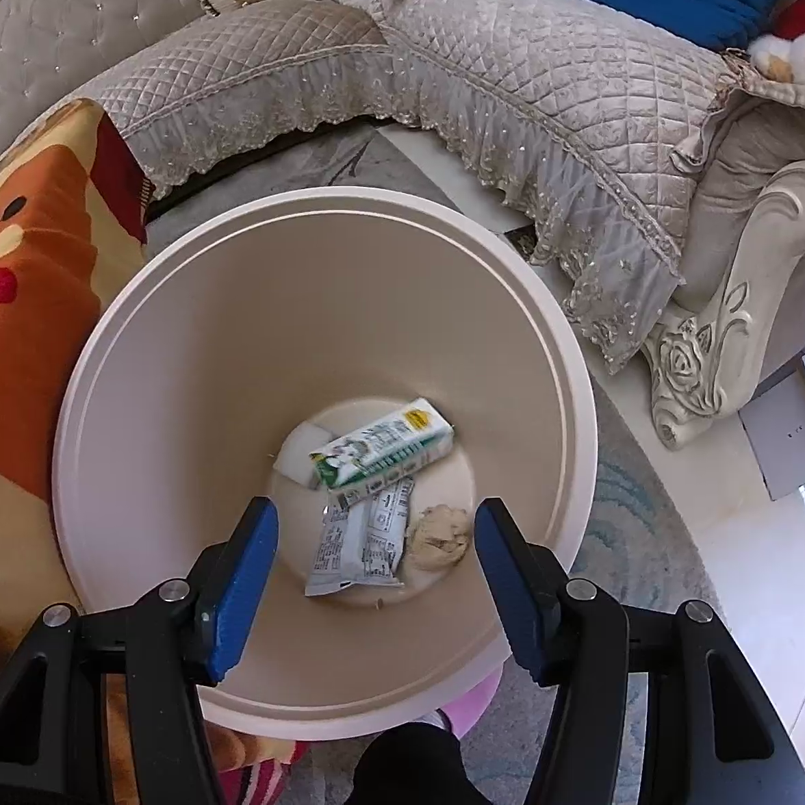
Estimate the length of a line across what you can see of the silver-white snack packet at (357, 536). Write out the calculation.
Physical size ≈ 7.4 cm
Edge pixels: (322, 532), (403, 542)
Size in pixels = sqrt((403 - 322)^2 + (542 - 532)^2) = 82 px
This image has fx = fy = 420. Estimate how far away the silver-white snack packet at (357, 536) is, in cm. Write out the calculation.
Distance from the camera = focal length * physical size / size in pixels = 420 * 7.4 / 82 = 37.9 cm
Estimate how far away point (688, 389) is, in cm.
40.8
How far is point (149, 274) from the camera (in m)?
0.212
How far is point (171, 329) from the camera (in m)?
0.242
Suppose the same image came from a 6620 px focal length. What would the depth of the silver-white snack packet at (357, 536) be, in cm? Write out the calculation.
Distance from the camera = focal length * physical size / size in pixels = 6620 * 7.4 / 82 = 597.4 cm
